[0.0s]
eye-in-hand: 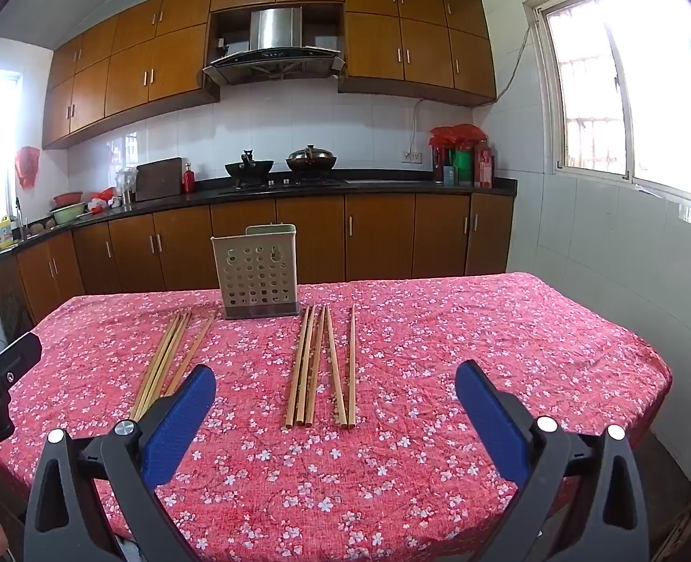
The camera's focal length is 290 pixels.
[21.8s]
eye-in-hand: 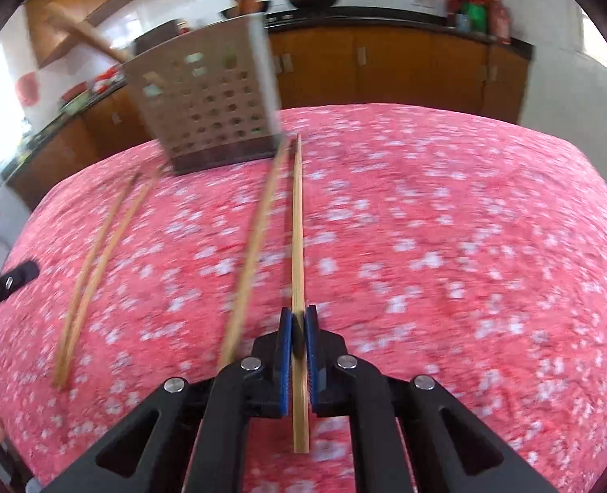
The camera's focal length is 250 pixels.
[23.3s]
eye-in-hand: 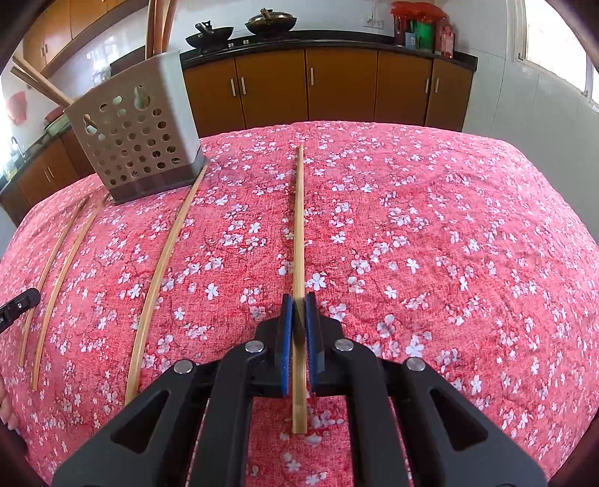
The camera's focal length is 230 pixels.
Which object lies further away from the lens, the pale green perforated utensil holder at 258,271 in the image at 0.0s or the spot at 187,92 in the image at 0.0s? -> The spot at 187,92 in the image at 0.0s
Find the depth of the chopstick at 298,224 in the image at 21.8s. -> 0.17 m
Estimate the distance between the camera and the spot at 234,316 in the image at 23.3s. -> 0.13 m
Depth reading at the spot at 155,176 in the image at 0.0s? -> 1.76 m
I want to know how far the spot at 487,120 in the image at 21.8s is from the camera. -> 0.27 m
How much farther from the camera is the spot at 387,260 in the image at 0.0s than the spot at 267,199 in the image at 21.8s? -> 1.54 m
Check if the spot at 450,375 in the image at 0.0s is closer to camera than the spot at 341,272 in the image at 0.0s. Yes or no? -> Yes
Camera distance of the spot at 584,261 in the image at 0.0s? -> 1.16 m
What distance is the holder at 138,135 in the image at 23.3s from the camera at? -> 0.17 m
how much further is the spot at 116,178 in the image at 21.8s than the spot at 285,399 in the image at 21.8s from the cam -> 0.21 m
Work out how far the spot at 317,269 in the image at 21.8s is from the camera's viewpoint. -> 0.15 m
